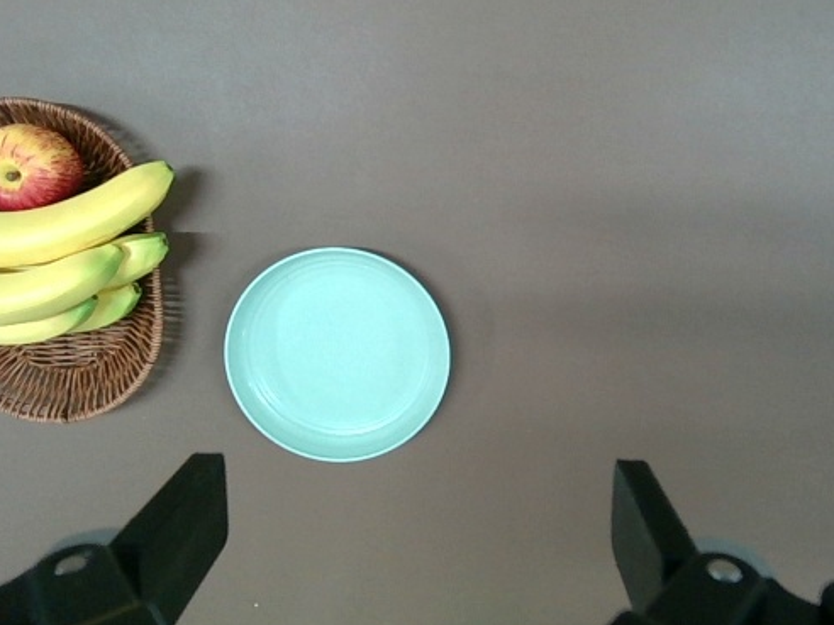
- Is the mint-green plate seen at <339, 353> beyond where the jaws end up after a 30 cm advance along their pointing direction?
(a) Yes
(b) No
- a
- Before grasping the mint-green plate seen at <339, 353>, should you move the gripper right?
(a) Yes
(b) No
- b
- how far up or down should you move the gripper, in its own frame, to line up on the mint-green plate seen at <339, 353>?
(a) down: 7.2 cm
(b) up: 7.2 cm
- a
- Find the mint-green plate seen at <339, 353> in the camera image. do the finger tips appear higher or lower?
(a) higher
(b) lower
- b
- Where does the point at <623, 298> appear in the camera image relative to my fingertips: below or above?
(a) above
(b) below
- a
